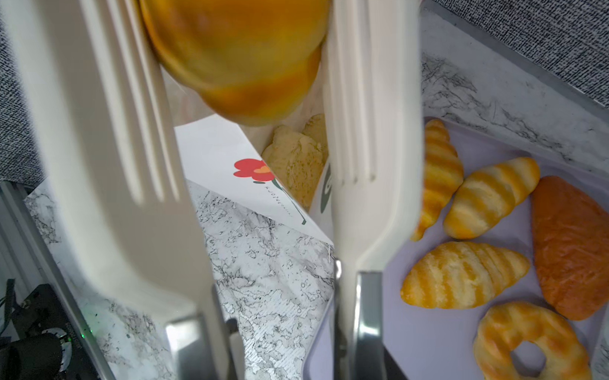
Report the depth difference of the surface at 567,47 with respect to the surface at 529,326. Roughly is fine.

7 centimeters

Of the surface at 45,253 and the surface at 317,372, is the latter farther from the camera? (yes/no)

No

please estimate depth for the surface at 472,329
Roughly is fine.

30 centimeters

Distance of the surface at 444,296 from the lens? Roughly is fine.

28 centimeters

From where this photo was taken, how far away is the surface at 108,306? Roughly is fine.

37 centimeters

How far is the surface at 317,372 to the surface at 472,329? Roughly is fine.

19 centimeters

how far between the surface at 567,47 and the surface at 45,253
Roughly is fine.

84 centimeters

